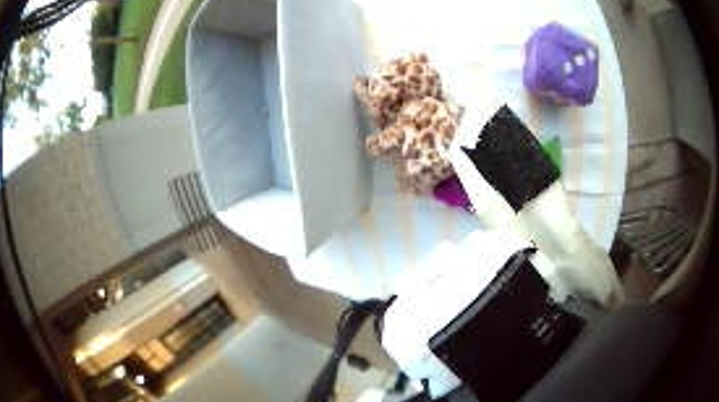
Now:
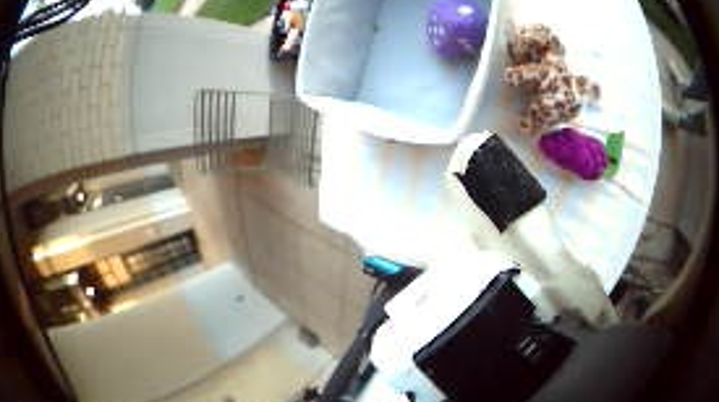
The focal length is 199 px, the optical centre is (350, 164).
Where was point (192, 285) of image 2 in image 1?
[235, 346]
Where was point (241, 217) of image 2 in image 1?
[257, 271]
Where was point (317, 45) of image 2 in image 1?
[214, 168]
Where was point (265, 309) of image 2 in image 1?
[310, 348]
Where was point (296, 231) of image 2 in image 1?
hidden
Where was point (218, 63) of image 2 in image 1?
[181, 147]
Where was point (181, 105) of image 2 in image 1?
[162, 196]
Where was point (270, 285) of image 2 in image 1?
[306, 325]
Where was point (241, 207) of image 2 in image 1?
[254, 261]
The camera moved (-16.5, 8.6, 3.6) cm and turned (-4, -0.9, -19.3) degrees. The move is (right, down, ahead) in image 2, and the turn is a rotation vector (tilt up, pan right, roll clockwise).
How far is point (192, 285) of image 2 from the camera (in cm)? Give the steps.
Same point in image 1: (235, 346)
Lens distortion: too large to triangulate
Depth ≈ 290.0 cm
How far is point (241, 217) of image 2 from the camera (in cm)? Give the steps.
Same point in image 1: (257, 271)
Lens distortion: too large to triangulate
Depth ≈ 262.4 cm
